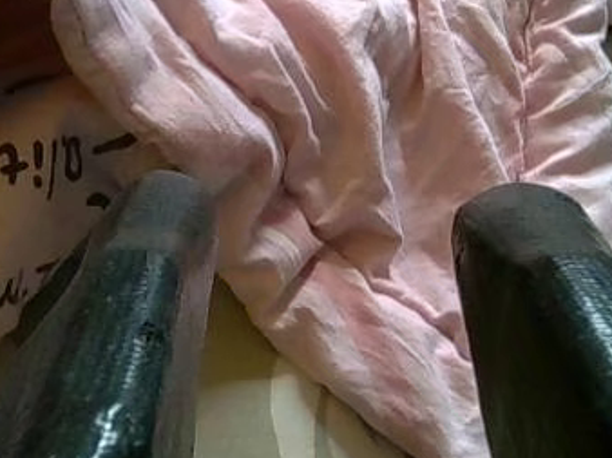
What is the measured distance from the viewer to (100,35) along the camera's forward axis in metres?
0.204

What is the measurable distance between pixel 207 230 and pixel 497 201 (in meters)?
0.038

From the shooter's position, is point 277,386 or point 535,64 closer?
point 277,386

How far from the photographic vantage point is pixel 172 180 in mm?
105

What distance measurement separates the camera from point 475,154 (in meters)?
0.298

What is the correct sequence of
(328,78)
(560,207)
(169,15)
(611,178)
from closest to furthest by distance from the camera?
(560,207), (169,15), (328,78), (611,178)

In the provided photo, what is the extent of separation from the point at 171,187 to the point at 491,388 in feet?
0.161

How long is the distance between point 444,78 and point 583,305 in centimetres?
24.9

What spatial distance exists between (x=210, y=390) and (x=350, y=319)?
5.5 centimetres

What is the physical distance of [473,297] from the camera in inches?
3.88

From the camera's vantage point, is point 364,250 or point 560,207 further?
point 364,250

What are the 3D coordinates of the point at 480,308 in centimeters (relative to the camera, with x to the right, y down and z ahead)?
(2.2, 1.0, 9.4)

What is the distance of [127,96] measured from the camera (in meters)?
0.212

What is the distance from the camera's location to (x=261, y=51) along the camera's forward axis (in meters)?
0.253

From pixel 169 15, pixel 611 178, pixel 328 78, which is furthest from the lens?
pixel 611 178

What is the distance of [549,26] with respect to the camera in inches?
13.16

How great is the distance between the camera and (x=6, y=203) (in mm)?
220

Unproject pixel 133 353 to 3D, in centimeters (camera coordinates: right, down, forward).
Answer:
(-1.5, 1.0, 6.2)

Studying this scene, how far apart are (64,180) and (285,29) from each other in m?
0.098

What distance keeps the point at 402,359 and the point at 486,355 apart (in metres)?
0.169

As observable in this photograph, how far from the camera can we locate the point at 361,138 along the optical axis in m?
0.278

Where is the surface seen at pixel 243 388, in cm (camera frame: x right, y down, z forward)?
(-2.2, 5.6, 26.5)
